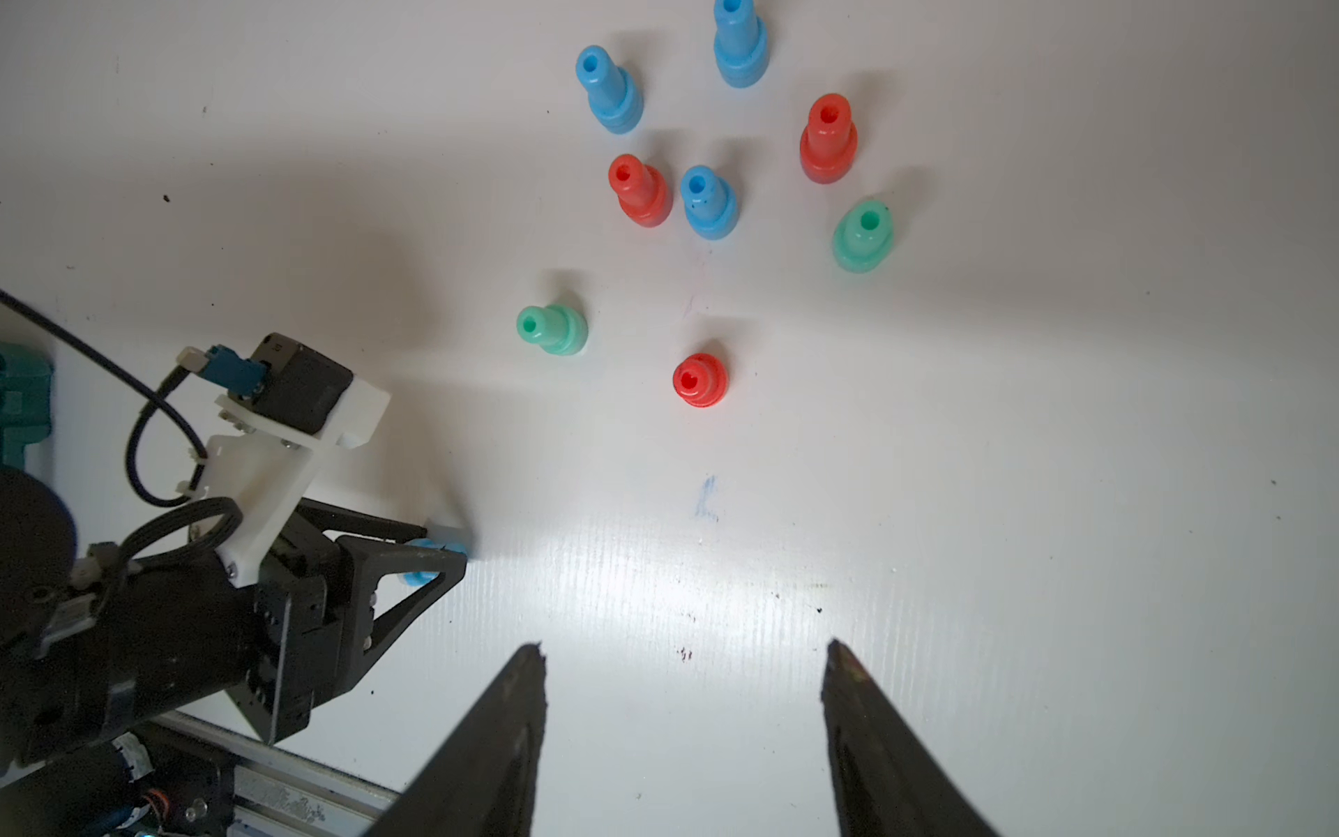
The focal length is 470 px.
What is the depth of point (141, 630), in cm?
17.7
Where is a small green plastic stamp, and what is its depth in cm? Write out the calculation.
Location: (862, 239)
Edge pixels: (863, 201), (863, 272)
Size in pixels = 272 − 201 = 71 px
Actual size ≈ 3.2 cm
Distance from the camera = focal length × actual size ÷ size in pixels = 470 × 3.2 ÷ 71 = 21.2 cm
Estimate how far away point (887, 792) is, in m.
0.065
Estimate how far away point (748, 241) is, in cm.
24.3
